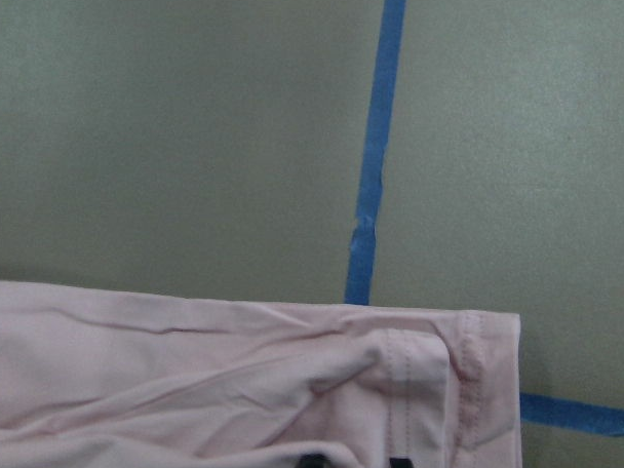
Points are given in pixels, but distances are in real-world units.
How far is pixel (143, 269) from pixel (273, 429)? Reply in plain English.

Just about 84 millimeters.

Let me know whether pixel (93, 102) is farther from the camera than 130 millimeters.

Yep

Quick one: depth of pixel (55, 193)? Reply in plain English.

I'd say 212 millimeters.

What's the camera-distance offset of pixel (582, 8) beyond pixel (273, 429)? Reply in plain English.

39 millimeters farther.

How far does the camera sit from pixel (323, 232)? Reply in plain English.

Depth: 195 millimeters.

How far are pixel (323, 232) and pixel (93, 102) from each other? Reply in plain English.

I'd say 126 millimeters.

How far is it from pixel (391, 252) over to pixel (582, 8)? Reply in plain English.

Roughly 140 millimeters in a straight line.

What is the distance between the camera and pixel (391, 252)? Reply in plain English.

I'd estimate 190 millimeters.

